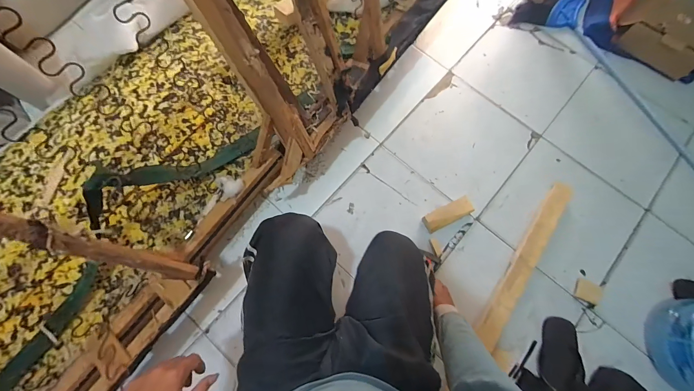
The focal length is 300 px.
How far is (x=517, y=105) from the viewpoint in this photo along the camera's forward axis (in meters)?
1.076

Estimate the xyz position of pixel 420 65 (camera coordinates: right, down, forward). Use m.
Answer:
(0.268, -0.477, 1.097)

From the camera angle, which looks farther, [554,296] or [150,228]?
[554,296]

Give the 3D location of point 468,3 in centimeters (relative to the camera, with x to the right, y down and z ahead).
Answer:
(45.8, -72.6, 113.0)

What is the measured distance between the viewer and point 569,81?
1.061 metres

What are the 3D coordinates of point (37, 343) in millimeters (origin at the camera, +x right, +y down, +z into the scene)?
(-685, 327, 663)

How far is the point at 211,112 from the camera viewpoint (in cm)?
82.2

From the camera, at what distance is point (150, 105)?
0.816 metres

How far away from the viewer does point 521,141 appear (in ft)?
3.258

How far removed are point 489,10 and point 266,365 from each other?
1.345m

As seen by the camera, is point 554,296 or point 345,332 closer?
point 345,332

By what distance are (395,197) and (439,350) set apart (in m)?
0.466

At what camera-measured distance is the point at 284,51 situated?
89.5 centimetres

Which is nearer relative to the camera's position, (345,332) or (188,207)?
(345,332)

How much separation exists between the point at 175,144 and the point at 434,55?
92.5 centimetres

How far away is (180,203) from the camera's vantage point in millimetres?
774

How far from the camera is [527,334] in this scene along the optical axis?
846 millimetres

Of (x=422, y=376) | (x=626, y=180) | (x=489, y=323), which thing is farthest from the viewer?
(x=626, y=180)

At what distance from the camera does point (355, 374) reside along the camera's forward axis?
538mm

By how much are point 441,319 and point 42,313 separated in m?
0.889

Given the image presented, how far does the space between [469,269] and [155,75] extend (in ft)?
3.524

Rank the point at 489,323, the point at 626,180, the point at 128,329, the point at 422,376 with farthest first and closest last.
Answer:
the point at 626,180
the point at 489,323
the point at 128,329
the point at 422,376

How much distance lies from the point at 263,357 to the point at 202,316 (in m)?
0.442
